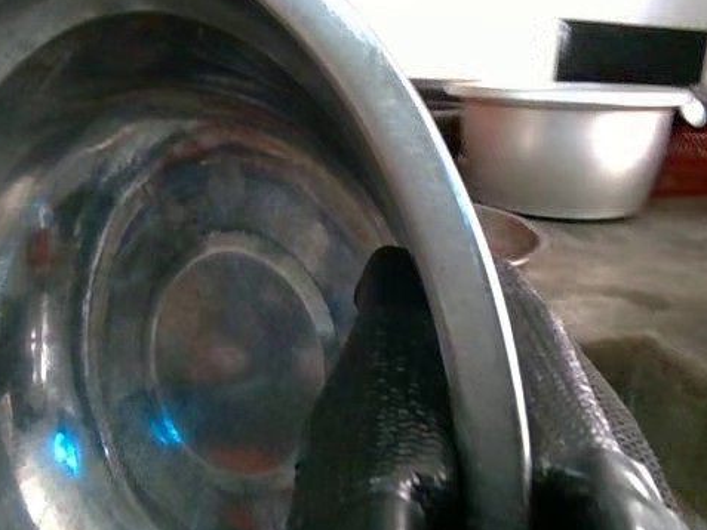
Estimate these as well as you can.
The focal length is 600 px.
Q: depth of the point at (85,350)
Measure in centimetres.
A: 14.5cm
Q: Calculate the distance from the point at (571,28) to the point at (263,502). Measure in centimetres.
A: 91.3cm
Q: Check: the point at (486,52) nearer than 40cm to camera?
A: no
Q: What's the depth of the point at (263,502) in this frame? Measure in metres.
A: 0.129m
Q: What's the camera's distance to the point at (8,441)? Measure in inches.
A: 5.6in
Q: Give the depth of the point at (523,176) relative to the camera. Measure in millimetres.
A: 565mm
